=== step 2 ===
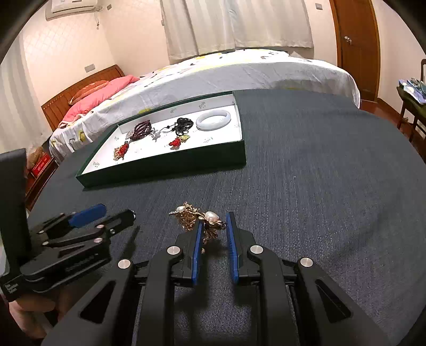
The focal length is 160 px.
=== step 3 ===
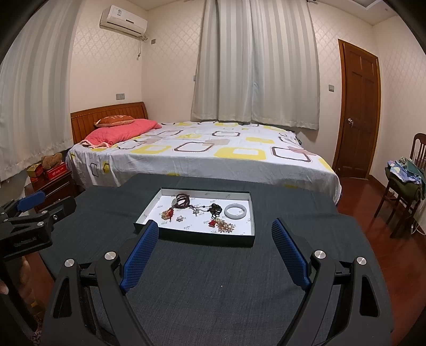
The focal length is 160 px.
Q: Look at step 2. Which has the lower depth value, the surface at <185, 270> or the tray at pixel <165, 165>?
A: the surface at <185, 270>
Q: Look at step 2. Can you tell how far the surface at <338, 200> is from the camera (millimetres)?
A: approximately 137 mm
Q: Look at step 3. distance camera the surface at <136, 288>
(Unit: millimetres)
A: approximately 257 mm
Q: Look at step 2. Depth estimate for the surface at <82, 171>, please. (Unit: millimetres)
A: approximately 264 mm
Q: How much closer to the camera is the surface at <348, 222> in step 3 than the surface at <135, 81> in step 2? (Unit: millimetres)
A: 982 mm
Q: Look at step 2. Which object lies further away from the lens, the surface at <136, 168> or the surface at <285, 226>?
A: the surface at <136, 168>
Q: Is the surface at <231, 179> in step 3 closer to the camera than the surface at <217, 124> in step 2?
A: no
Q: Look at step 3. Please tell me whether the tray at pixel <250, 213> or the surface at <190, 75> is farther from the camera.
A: the surface at <190, 75>
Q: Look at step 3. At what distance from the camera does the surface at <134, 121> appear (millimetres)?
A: approximately 1596 mm
